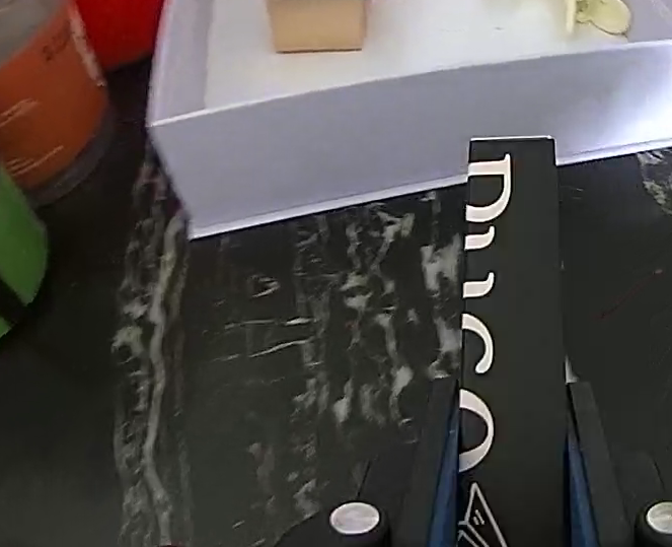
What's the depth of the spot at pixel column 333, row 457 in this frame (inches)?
7.5
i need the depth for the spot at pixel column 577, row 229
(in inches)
8.7
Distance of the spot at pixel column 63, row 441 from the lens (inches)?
8.0
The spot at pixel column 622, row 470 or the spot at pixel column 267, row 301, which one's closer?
spot at pixel column 622, row 470
